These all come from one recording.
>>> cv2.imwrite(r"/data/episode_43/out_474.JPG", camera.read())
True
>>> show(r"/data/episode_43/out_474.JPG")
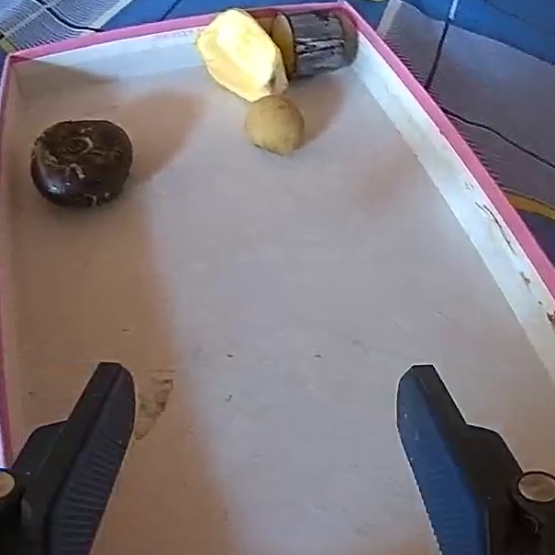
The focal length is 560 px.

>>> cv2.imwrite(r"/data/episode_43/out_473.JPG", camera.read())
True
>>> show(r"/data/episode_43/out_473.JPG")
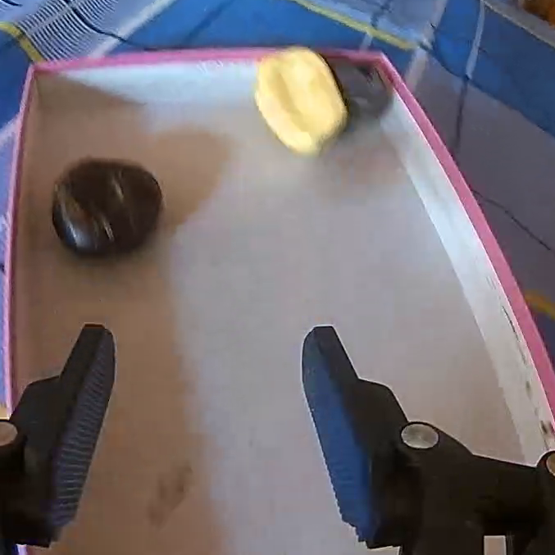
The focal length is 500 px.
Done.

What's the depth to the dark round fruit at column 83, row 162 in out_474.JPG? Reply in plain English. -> From the lens, the dark round fruit at column 83, row 162 in out_474.JPG is about 8.6 inches away.
